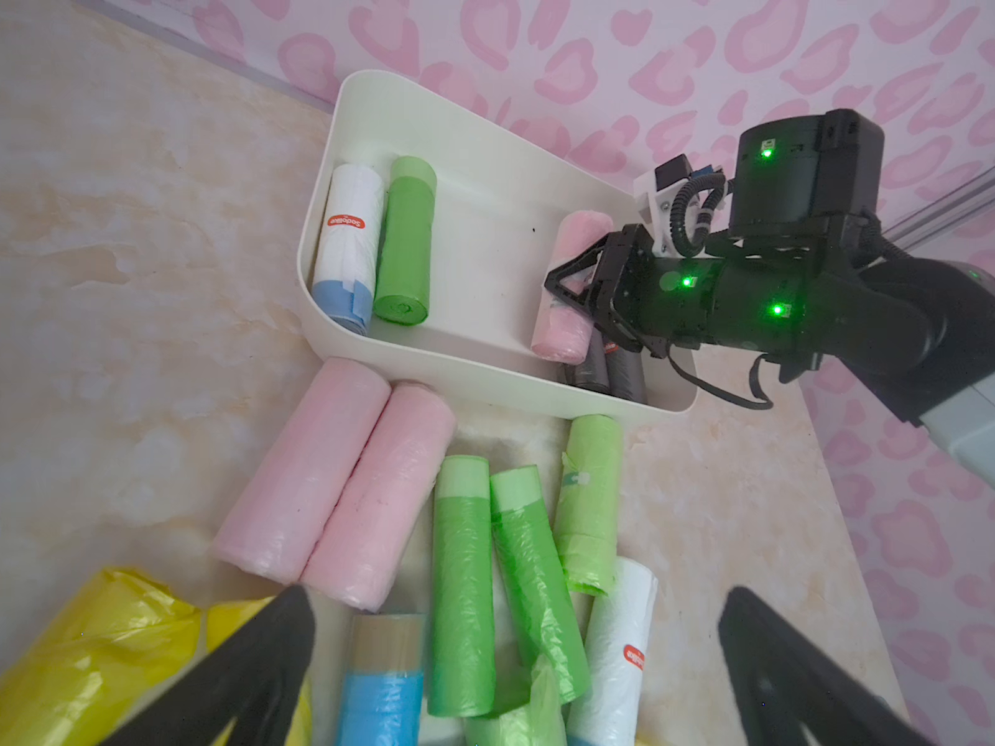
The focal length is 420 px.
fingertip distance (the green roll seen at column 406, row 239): 0.306 m
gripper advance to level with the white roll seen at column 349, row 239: 0.261 m
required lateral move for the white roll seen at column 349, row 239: left
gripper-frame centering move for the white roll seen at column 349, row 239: 0.125 m to the left, then 0.030 m up
